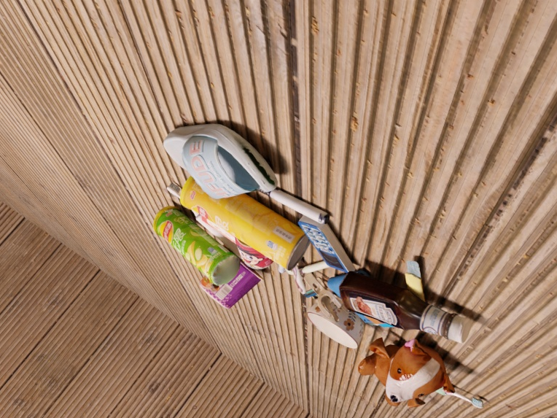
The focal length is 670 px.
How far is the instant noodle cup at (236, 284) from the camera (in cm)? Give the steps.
Opposite edges: (211, 298), (247, 266)
Physical size across the line of sight ≈ 10.1 cm
Apparent size = √((247 - 211)² + (298 - 266)²) = 48 px
Depth = focal length × physical size / apparent size = 670 × 10.1 / 48 = 141.0 cm
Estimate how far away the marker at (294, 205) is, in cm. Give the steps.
Opposite edges: (269, 191), (327, 221)
Physical size across the line of sight ≈ 9.4 cm
Apparent size = √((327 - 269)² + (221 - 191)²) = 65 px
Depth = focal length × physical size / apparent size = 670 × 9.4 / 65 = 96.9 cm
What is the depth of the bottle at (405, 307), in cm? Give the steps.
Opposite edges: (338, 285), (469, 331)
Physical size across the line of sight ≈ 20.2 cm
Apparent size = √((469 - 338)² + (331 - 285)²) = 139 px
Depth = focal length × physical size / apparent size = 670 × 20.2 / 139 = 97.4 cm
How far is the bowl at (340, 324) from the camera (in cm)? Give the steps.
Opposite edges: (307, 308), (361, 337)
Physical size across the line of sight ≈ 11.4 cm
Apparent size = √((361 - 307)² + (337 - 308)²) = 61 px
Depth = focal length × physical size / apparent size = 670 × 11.4 / 61 = 125.2 cm
